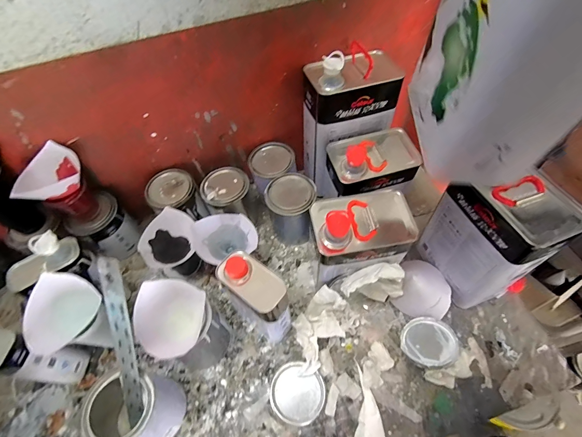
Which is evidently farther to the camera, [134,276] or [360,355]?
[134,276]

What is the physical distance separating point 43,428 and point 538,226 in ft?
2.818

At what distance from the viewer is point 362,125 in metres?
0.622

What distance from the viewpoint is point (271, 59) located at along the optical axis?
575 mm

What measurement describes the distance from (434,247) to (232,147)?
488mm

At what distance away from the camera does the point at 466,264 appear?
534 mm

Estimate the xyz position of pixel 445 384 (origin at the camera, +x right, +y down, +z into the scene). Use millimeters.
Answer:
(270, 289, 531)

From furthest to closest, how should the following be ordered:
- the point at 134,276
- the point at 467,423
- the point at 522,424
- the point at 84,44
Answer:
the point at 522,424, the point at 134,276, the point at 467,423, the point at 84,44

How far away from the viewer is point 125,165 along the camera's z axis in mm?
653

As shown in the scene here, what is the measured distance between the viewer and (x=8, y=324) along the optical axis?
661mm

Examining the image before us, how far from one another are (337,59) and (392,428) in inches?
24.83

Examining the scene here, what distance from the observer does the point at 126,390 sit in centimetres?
45.9

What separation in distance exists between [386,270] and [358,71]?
37.7 cm

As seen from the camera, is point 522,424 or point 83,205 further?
point 522,424

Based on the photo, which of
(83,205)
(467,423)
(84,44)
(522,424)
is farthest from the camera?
(522,424)

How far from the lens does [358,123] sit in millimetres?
617

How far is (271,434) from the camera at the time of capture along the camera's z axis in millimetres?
507

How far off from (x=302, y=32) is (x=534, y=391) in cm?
74.4

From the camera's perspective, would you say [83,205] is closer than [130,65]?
No

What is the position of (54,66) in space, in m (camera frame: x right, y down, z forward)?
(-0.367, -0.235, 0.472)

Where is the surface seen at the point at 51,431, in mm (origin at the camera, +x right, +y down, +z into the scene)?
(-418, 372, 531)

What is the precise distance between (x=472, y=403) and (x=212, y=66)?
74.6 centimetres

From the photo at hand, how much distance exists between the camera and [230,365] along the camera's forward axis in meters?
0.568
